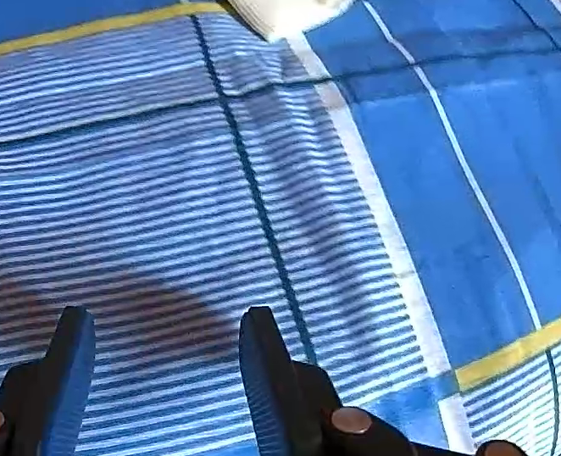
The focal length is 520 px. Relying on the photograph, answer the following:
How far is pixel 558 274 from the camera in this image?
167mm

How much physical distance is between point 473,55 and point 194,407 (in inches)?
6.93

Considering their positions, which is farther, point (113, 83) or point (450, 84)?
point (450, 84)

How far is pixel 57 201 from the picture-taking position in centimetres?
14.4

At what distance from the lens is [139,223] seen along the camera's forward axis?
146 millimetres

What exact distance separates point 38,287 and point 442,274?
4.72 inches

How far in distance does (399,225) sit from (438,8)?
0.388 feet

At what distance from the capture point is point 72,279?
135 millimetres

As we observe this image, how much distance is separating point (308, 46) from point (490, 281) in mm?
108

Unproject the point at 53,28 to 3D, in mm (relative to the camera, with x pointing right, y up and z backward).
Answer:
(-85, 77, -175)

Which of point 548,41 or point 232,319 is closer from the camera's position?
point 232,319

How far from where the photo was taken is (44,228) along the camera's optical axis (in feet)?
0.457

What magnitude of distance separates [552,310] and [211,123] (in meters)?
0.133

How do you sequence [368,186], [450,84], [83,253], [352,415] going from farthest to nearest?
[450,84], [368,186], [83,253], [352,415]

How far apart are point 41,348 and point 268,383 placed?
0.068 metres

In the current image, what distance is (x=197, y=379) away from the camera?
0.131 metres

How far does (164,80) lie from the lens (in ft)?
0.560

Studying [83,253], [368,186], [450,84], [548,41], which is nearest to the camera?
[83,253]

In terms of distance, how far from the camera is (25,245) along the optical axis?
0.136m

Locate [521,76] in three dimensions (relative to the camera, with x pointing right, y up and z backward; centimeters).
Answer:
(11.0, 6.2, -20.7)

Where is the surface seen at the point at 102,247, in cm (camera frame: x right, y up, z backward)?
(-5.0, -0.6, -14.1)

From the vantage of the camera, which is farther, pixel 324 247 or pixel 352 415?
pixel 324 247

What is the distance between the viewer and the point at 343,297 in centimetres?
14.8
